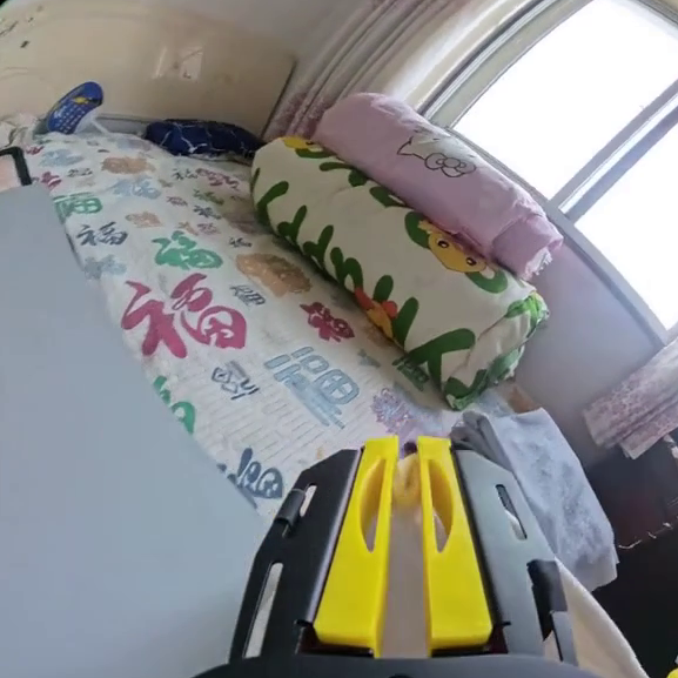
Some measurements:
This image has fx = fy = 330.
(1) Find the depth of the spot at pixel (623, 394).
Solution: 83.8 centimetres
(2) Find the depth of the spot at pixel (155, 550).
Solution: 24.7 centimetres
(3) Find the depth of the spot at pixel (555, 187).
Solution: 123.0 centimetres
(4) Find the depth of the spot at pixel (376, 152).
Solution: 85.2 centimetres
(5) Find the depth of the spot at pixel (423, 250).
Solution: 72.8 centimetres
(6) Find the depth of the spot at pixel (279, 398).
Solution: 48.7 centimetres
